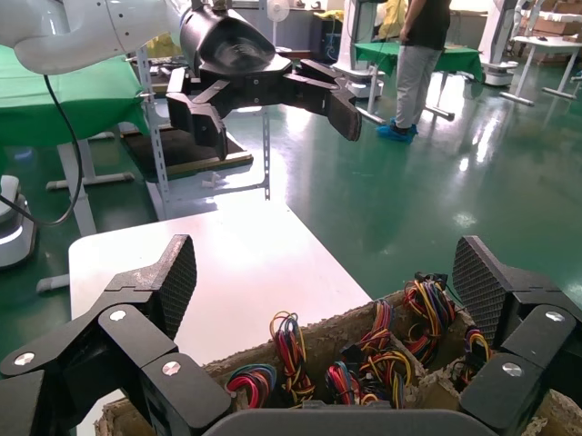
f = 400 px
Find a cardboard box and give the pixel.
[311, 331]
how far is it pixel [396, 157] to pixel [51, 215]
Round it. Tell me briefly.
The vector from pixel [396, 157] to pixel [51, 215] has a length of 8 feet.
Find a white table and give the pixel.
[220, 263]
